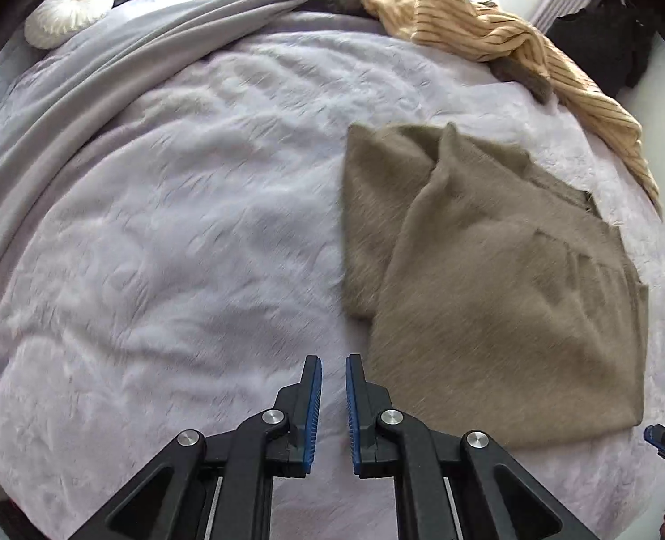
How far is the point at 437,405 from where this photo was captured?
0.544ft

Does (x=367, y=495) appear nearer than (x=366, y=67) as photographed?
Yes

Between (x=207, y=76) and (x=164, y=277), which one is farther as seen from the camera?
(x=207, y=76)

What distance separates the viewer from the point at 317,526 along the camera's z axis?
13.1cm

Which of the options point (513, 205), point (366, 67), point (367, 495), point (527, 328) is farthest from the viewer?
point (366, 67)

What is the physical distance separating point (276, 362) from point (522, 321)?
19.6 cm

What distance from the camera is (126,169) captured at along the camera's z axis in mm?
225

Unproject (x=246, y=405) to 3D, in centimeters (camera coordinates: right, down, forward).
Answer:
(-5.8, 8.9, 16.3)

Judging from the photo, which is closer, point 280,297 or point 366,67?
point 280,297

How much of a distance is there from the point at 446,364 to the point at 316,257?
0.124 meters

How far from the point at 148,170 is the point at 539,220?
41.5 centimetres

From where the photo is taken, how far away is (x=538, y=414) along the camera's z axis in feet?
0.532

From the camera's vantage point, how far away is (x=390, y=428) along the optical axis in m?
0.069

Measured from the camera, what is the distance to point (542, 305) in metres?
0.195

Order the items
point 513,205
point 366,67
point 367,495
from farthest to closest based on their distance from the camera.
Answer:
point 366,67, point 513,205, point 367,495

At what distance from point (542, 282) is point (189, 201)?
329 mm

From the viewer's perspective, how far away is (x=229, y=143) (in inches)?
9.48

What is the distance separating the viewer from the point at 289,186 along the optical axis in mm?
221

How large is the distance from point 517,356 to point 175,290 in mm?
273

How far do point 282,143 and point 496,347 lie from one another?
263mm

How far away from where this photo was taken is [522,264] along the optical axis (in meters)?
0.210

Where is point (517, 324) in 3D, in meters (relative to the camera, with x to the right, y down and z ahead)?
(0.151, 0.041, 0.186)

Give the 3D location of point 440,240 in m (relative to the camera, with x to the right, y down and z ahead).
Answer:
(0.089, -0.026, 0.217)
